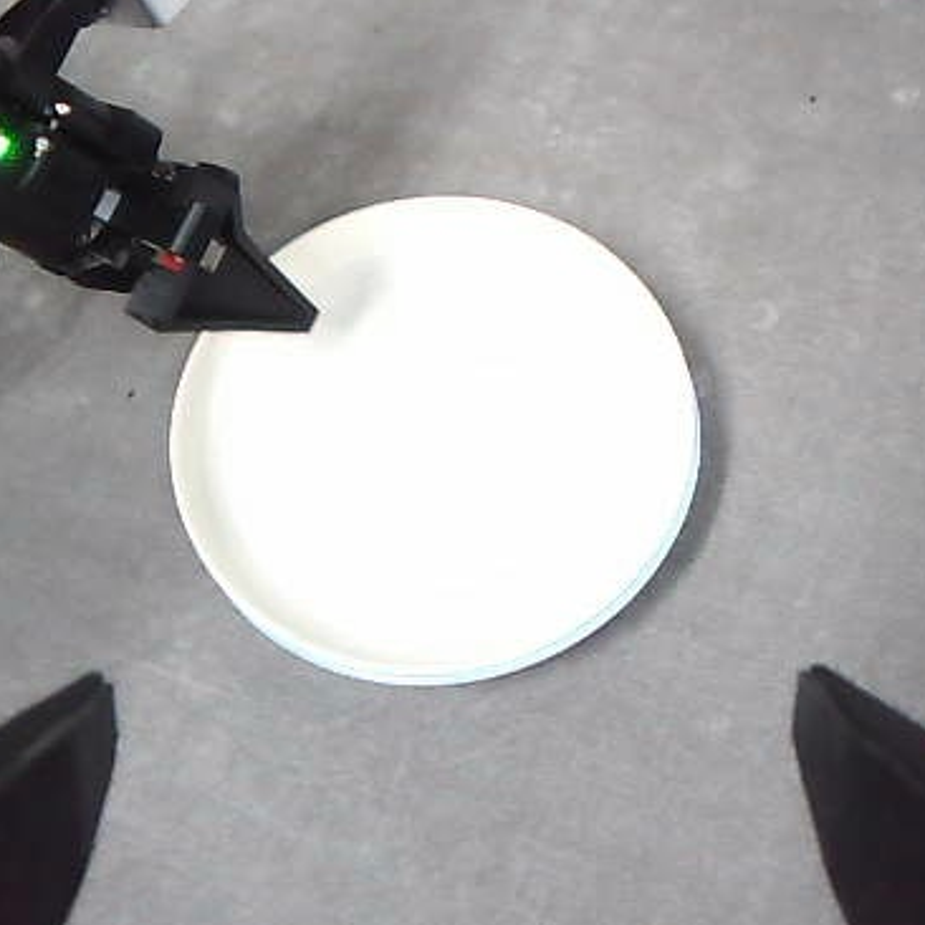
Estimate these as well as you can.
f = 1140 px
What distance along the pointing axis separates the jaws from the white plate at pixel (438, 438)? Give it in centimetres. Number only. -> 32.7
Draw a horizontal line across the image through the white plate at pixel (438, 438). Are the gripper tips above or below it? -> below
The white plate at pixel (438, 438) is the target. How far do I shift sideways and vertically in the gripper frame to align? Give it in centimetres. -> 0.7 to the left; 9.7 down
